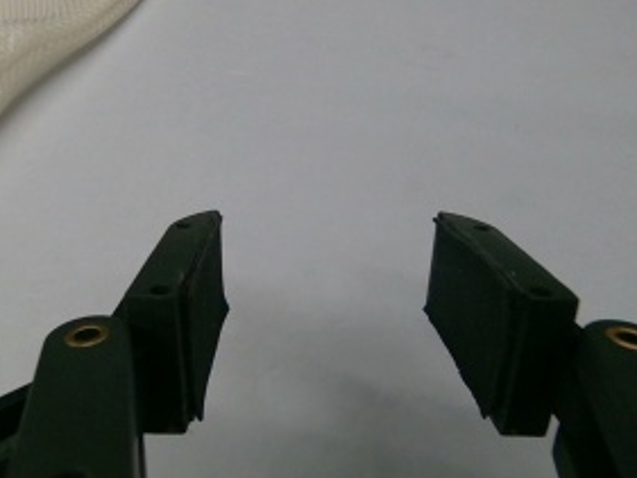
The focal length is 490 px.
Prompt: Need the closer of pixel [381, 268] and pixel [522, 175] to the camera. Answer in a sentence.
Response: Pixel [381, 268] is the nearer one.

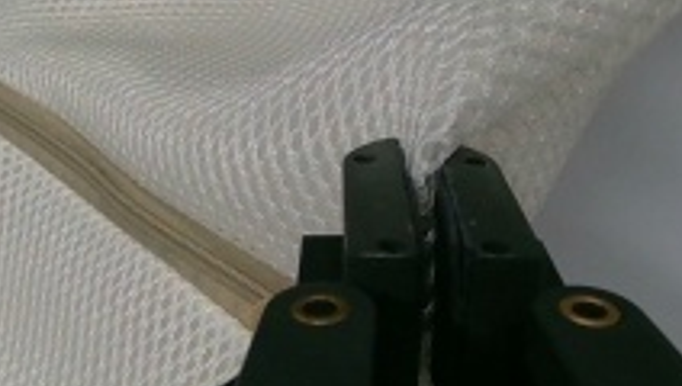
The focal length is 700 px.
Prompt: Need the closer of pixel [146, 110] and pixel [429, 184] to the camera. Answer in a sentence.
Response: Pixel [429, 184] is the nearer one.

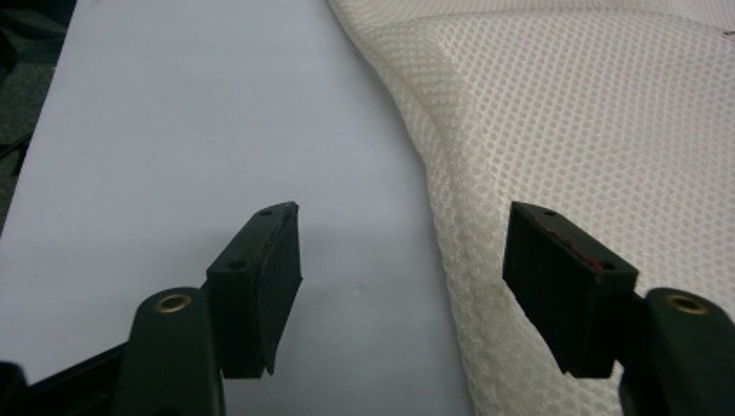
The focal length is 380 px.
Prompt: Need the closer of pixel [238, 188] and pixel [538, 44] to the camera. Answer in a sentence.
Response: Pixel [238, 188] is the nearer one.

